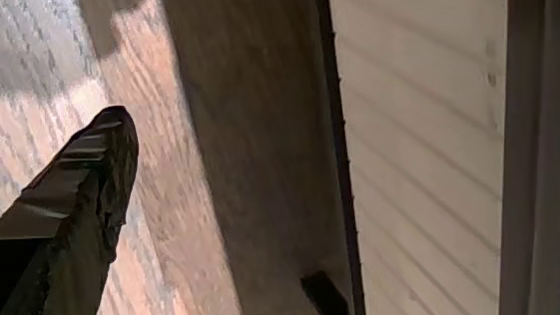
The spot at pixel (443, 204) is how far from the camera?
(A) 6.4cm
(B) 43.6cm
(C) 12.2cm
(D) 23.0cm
D
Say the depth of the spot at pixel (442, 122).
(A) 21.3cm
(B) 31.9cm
A
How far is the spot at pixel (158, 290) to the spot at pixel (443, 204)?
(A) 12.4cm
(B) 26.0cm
B
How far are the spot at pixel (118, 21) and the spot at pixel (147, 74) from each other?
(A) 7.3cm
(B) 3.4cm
B
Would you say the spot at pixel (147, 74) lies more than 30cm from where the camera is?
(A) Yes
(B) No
A
